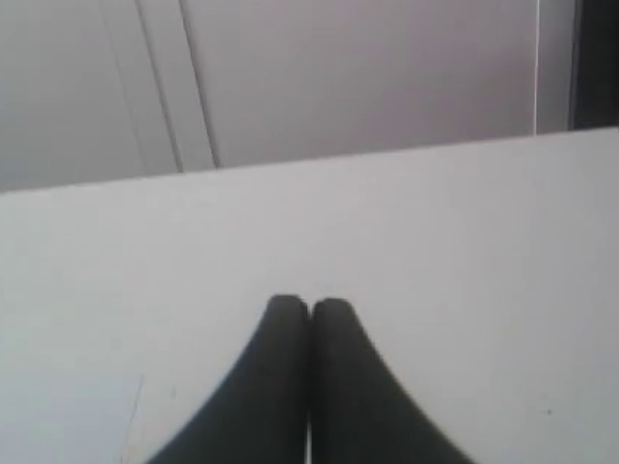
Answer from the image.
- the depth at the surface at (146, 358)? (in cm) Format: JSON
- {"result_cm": 53.8}
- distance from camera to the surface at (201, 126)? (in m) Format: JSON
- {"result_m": 0.949}
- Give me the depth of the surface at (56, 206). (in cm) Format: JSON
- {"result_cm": 72.8}
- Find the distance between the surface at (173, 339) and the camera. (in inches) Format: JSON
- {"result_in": 21.7}
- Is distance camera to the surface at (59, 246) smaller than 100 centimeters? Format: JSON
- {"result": true}
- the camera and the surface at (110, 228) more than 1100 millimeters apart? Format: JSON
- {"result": false}
